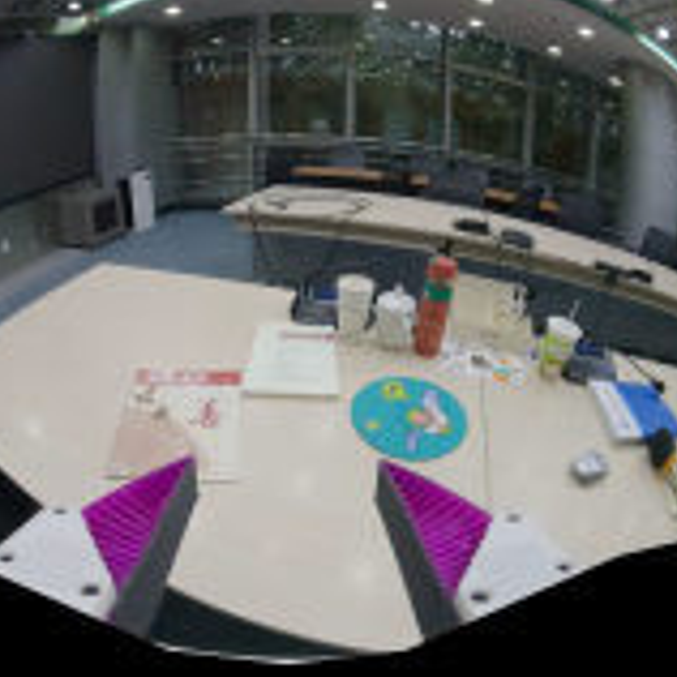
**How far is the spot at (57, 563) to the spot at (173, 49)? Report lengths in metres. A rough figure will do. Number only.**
6.12

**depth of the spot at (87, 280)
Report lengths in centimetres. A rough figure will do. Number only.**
108

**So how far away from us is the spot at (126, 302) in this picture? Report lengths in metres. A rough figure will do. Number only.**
0.97

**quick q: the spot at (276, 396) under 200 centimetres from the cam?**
Yes

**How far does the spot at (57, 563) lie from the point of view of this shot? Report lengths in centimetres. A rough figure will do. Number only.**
6

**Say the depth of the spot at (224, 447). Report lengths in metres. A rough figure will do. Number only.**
0.57

